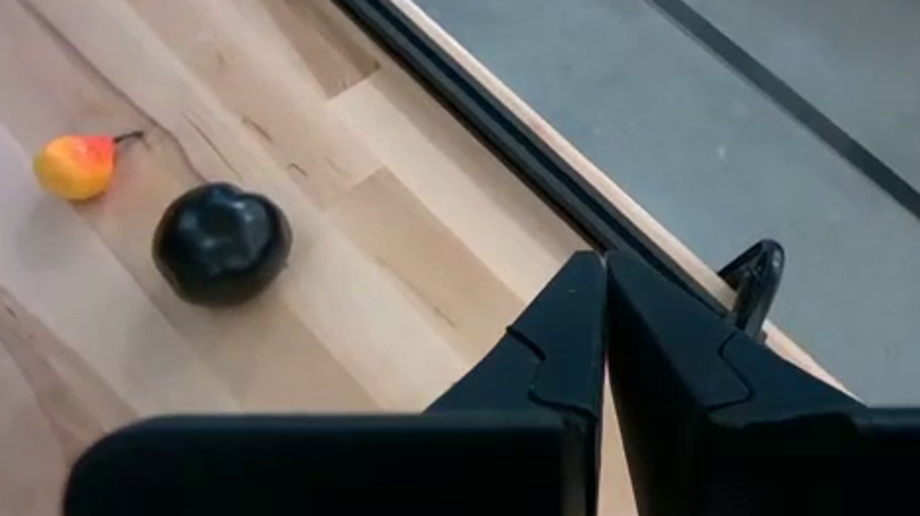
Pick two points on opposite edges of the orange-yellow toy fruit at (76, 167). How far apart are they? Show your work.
True size ≈ 3.0 cm
Opposite edges: (76, 136), (76, 199)
Size in the image = 199 − 136 = 63 px
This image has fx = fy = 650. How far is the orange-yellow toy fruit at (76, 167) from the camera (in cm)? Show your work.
Depth = focal length × true size / size in the image = 650 × 3.0 / 63 = 31.0 cm
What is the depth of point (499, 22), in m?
1.588
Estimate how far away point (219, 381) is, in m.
0.294
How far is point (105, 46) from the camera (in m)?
0.364
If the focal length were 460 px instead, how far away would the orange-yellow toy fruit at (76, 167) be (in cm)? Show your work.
Depth = focal length × true size / size in the image = 460 × 3.0 / 63 = 21.9 cm
